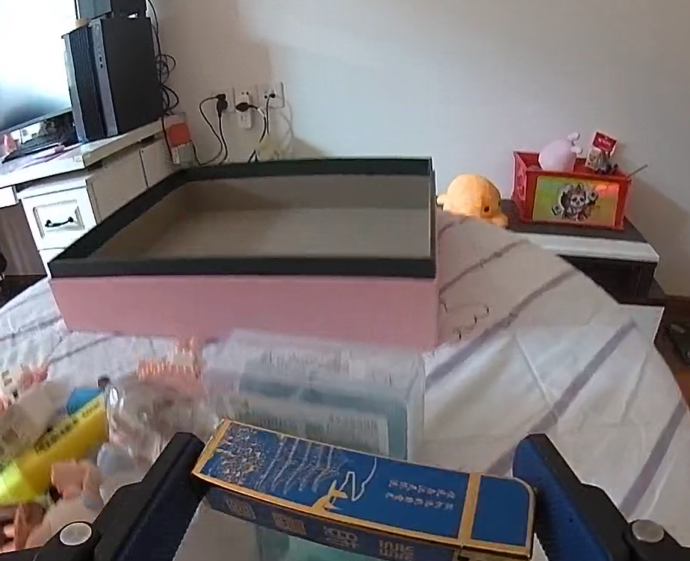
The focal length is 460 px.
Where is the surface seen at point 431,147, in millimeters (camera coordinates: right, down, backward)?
(269, -424, -1401)

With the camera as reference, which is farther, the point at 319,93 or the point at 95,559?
the point at 319,93

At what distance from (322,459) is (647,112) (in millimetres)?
1582

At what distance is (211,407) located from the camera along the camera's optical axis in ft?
0.60

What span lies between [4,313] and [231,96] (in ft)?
4.11

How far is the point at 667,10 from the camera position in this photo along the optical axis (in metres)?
1.01

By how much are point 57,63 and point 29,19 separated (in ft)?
1.44

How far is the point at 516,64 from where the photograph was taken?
1.23 metres

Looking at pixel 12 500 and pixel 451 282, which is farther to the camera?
pixel 451 282

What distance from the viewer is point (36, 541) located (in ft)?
0.39

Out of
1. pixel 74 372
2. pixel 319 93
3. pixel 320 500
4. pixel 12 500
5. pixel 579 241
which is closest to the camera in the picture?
pixel 320 500

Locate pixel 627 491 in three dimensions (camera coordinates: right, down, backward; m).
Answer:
(0.125, 0.091, -0.160)

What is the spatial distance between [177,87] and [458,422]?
5.134 feet

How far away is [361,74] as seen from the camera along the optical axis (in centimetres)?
133.0

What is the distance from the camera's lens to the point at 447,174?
143.0 centimetres

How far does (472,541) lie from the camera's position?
2.98 inches

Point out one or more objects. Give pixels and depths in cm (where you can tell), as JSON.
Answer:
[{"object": "clear plastic case", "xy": [322, 398]}, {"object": "yellow box", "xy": [57, 443], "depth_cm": 18.0}]

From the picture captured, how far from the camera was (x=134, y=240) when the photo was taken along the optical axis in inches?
16.00
